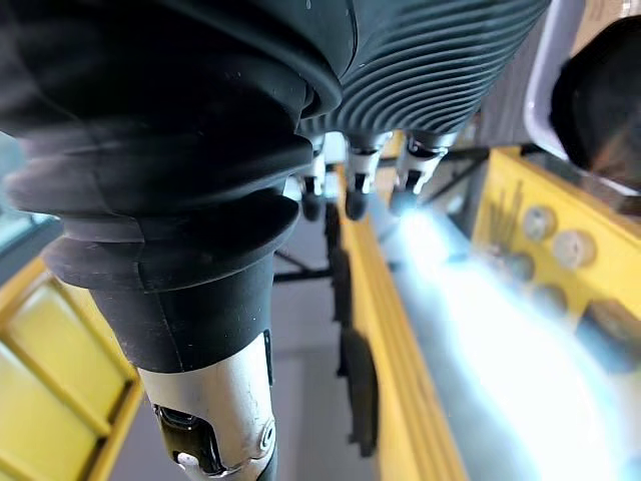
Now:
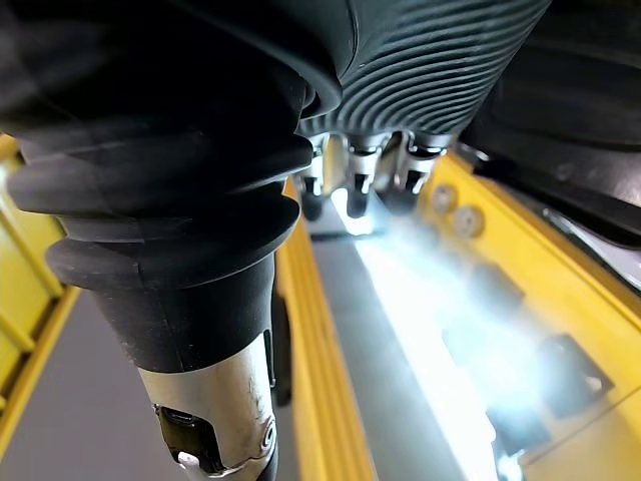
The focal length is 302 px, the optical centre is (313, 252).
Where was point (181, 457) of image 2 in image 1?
on the gripper
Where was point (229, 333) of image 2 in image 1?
on the gripper
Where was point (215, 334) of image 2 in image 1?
on the gripper
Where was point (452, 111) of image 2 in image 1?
on the gripper
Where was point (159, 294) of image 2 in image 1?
on the gripper
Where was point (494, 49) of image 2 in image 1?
on the gripper
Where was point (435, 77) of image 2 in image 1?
on the gripper
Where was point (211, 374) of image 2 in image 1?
on the gripper
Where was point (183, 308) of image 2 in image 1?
on the gripper
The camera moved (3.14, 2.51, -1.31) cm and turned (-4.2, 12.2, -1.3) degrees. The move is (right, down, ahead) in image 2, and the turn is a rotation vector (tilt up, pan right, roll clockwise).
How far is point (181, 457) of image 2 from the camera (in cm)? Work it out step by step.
In image 1: it moves with the camera, so can't triangulate
Depth by eye ≈ 8.7 cm
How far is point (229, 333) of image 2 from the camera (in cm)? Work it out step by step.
In image 1: it moves with the camera, so can't triangulate
Depth by eye ≈ 7.9 cm
